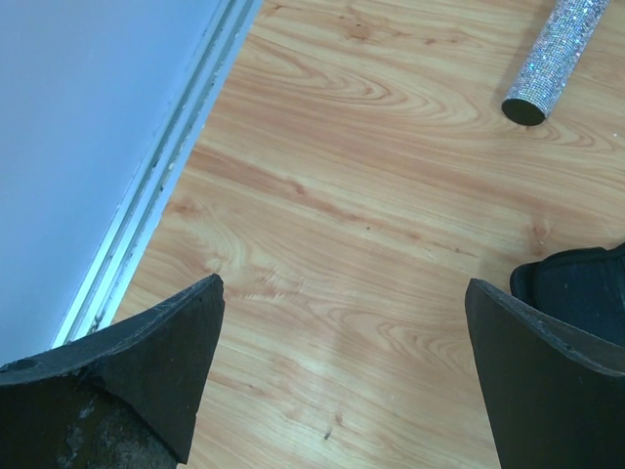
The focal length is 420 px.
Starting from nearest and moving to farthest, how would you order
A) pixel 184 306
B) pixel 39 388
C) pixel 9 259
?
1. pixel 39 388
2. pixel 184 306
3. pixel 9 259

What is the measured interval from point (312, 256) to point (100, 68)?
0.249 m

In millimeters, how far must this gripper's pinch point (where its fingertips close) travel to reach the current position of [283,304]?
220

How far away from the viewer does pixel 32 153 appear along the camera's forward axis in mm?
357

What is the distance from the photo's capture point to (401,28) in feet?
1.327

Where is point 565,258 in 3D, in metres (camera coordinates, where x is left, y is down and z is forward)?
(-0.190, 0.018, 0.299)

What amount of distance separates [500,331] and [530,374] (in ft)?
0.063

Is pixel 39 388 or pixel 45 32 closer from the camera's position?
pixel 39 388

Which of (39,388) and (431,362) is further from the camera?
(431,362)

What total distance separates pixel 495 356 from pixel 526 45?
1.210 ft

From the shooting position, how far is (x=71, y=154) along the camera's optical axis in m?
0.390

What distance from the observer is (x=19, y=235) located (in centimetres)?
37.1

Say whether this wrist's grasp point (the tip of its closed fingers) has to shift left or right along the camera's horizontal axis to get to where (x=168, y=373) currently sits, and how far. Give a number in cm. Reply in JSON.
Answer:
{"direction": "left", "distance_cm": 4.6}

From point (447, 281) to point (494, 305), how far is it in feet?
0.769

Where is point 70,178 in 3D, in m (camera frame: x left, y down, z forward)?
(0.216, -0.050, 0.397)

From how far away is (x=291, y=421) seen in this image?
33.9 cm

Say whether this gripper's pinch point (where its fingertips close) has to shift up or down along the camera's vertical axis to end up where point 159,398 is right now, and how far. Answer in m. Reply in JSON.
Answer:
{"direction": "down", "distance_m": 0.019}

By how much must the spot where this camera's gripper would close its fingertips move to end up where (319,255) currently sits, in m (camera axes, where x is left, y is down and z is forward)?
(0.004, -0.001, 0.218)

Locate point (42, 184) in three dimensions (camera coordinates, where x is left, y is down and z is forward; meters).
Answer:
(0.226, -0.042, 0.374)

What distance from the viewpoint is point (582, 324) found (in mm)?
294

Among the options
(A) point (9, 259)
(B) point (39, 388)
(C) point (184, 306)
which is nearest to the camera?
(B) point (39, 388)

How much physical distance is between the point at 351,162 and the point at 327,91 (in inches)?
3.03

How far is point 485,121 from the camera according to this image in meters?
0.368

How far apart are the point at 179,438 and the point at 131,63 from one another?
15.54 inches

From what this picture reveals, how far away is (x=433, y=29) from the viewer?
39.8 cm

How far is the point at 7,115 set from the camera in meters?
0.329

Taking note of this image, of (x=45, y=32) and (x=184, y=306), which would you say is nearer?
(x=184, y=306)
